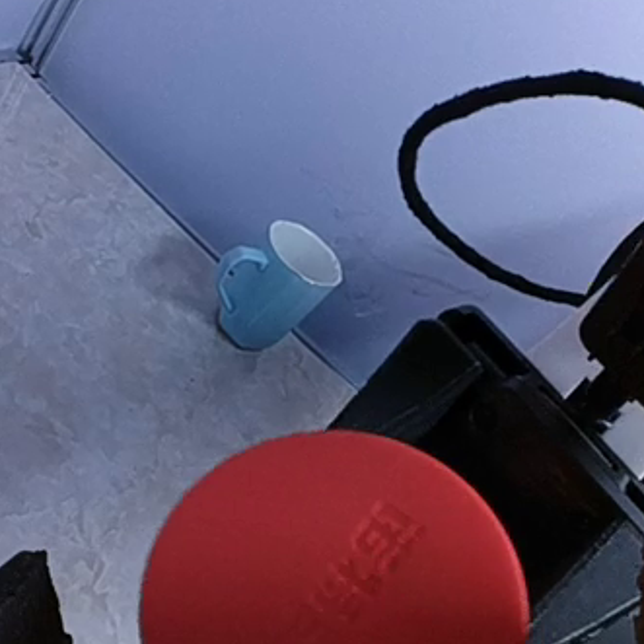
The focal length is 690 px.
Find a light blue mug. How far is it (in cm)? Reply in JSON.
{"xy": [275, 285], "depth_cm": 60.1}
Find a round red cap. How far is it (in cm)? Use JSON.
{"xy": [331, 576], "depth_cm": 7.9}
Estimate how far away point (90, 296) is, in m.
0.571
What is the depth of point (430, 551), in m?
0.079
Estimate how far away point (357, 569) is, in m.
0.079
